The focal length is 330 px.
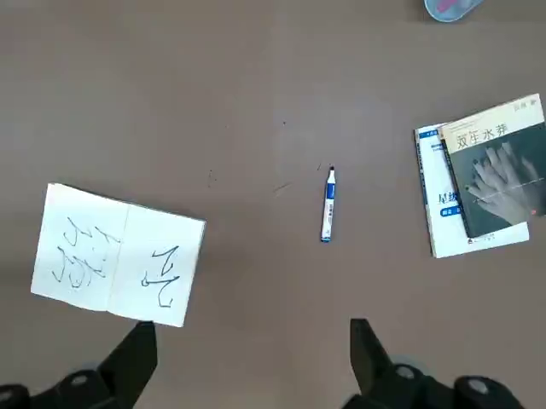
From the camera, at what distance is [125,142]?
0.588m

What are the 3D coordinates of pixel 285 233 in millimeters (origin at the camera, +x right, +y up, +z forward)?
(21, -50, 608)

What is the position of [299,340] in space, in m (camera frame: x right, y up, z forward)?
(0.048, -0.259, 0.633)

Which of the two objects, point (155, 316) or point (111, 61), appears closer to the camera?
point (111, 61)

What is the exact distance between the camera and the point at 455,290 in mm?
619

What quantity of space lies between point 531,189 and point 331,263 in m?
0.367

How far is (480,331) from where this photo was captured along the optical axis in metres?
0.628

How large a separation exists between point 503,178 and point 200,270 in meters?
0.561

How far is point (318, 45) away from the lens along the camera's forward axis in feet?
1.861

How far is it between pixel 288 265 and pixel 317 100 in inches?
11.87

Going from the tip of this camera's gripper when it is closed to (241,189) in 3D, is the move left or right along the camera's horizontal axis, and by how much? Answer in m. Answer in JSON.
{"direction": "left", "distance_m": 0.051}

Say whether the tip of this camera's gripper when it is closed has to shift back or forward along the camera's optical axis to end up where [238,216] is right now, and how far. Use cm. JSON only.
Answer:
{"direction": "forward", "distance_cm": 44.9}

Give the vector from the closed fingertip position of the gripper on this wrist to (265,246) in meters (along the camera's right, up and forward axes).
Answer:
(-0.007, -0.021, 0.455)

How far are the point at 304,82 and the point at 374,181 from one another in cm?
21.5

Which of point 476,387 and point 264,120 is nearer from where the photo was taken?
point 476,387

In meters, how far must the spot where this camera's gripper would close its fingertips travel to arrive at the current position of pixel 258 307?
0.490

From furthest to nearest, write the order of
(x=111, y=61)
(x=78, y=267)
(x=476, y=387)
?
(x=78, y=267) > (x=111, y=61) > (x=476, y=387)

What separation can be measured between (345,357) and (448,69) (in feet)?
1.842

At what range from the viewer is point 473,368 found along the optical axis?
63.7 centimetres

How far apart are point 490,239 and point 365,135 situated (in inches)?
11.65

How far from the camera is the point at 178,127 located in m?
0.585

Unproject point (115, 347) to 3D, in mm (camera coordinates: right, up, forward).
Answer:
(-307, -274, 636)

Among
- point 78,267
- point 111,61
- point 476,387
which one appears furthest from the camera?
point 78,267

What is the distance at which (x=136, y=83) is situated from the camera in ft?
1.889

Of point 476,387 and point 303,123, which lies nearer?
point 476,387

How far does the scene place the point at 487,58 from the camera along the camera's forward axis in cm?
56.9

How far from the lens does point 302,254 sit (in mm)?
613
